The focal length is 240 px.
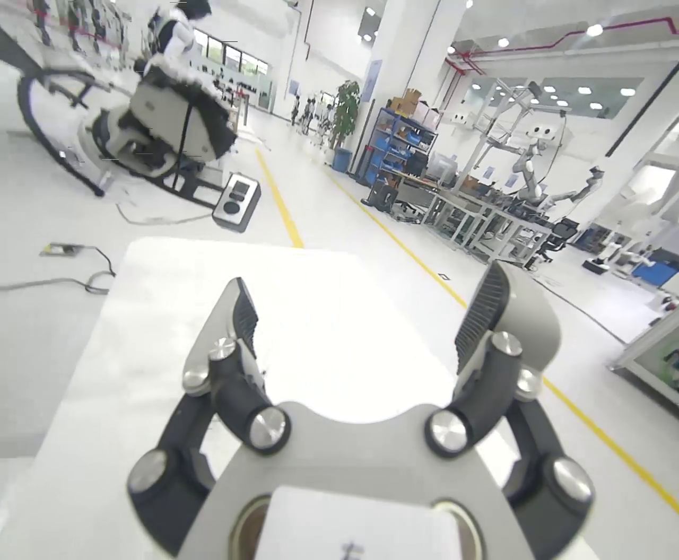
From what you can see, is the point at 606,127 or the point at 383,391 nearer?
the point at 383,391

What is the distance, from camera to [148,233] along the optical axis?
5.184 feet

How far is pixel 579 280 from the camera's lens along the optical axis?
4.481 meters

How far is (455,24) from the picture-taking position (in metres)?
4.596

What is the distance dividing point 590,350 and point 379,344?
3.214 meters

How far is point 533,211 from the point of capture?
360.2 centimetres

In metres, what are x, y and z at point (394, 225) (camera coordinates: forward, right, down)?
(3.833, 0.557, -0.588)

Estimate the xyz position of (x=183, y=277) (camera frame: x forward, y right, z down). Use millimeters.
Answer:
(477, -357, 30)

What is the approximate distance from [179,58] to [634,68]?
7056 millimetres

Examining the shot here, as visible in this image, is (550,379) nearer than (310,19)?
Yes

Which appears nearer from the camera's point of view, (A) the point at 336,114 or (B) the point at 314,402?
(B) the point at 314,402

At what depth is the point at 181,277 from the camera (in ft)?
1.554

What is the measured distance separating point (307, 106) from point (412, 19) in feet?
9.807

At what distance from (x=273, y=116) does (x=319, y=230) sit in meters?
5.457

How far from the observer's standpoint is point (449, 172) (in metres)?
4.334

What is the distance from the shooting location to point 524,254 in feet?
12.999

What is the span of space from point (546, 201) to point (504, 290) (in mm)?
4516

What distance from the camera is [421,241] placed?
3.637m

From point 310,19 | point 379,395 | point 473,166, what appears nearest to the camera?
point 379,395

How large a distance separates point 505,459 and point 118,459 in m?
0.542

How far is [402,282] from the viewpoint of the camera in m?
2.326

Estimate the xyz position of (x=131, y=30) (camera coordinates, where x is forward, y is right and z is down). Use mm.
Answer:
(4703, -4592, -4662)

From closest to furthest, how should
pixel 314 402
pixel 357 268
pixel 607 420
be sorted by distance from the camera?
pixel 314 402, pixel 357 268, pixel 607 420
